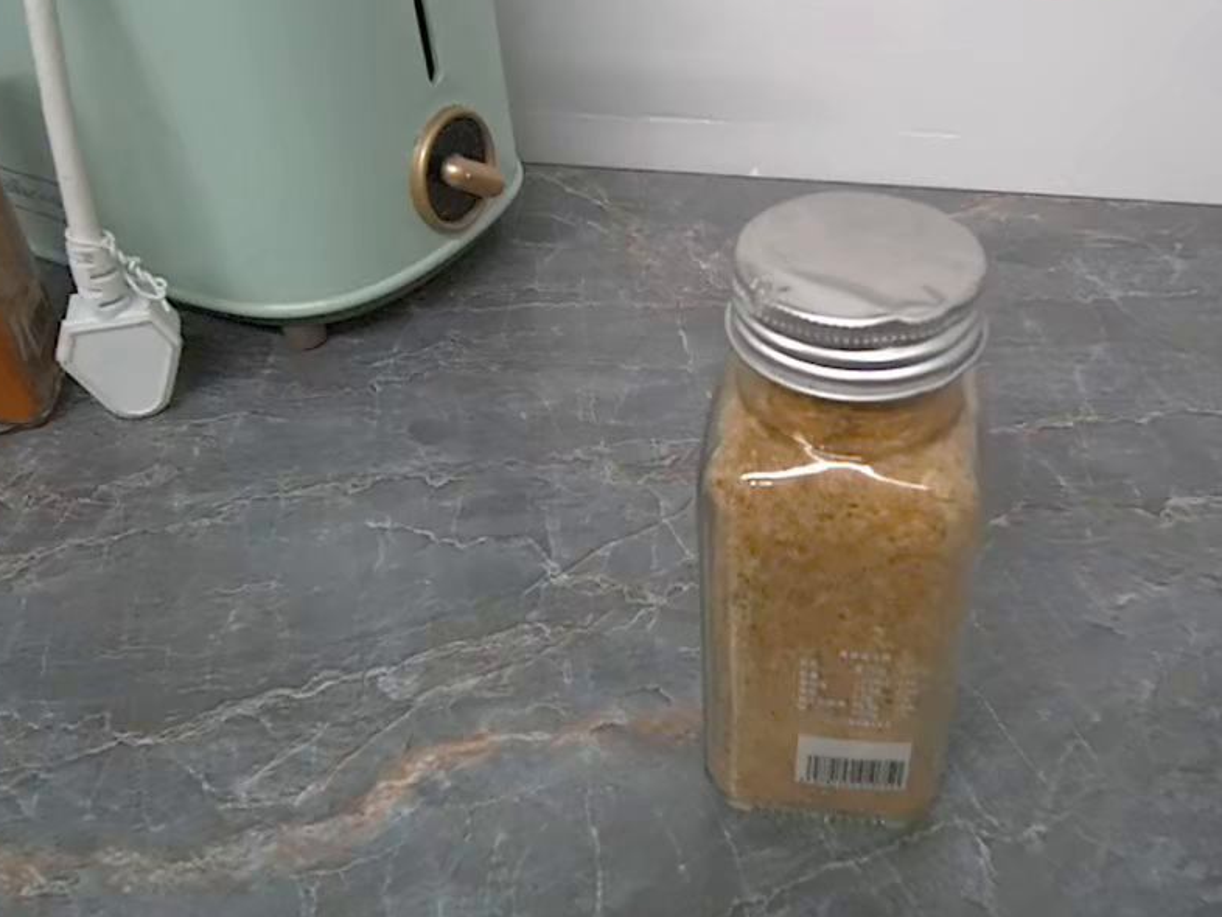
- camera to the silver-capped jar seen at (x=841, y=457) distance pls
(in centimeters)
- approximately 17.0 cm
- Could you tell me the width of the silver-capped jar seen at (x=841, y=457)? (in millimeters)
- approximately 47 mm
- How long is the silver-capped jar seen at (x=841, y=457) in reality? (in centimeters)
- approximately 11.5 cm
